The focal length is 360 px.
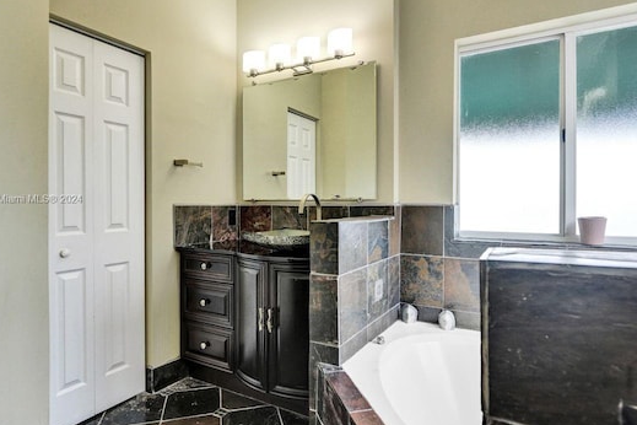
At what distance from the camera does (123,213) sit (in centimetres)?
220

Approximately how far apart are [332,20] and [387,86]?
659mm

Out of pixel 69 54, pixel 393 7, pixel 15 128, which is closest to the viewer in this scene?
pixel 15 128

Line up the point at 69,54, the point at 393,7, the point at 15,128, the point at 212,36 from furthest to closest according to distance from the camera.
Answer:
1. the point at 212,36
2. the point at 393,7
3. the point at 69,54
4. the point at 15,128

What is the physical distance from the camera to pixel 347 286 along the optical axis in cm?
174

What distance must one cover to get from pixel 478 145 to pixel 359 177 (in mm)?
782

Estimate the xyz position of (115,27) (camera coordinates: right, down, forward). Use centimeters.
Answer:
(-117, -107, 207)

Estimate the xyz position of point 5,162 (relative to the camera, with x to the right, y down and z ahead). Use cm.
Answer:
(-118, -19, 138)

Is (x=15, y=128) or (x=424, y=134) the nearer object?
(x=15, y=128)

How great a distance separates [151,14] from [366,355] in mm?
2384

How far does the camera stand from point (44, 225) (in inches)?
59.4

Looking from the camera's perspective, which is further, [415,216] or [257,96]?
[257,96]

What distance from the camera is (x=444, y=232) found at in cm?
225

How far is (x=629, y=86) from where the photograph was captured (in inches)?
74.5

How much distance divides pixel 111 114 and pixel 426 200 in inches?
77.5

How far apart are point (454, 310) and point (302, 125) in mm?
1635

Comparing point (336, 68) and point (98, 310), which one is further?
point (336, 68)

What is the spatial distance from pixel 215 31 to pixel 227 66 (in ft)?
0.87

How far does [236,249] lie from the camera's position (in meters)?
2.42

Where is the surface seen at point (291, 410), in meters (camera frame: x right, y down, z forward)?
(-0.15, 1.14, 2.14)

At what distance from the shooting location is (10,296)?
139 centimetres

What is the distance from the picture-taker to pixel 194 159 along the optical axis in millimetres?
2591

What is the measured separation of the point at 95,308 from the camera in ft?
6.79
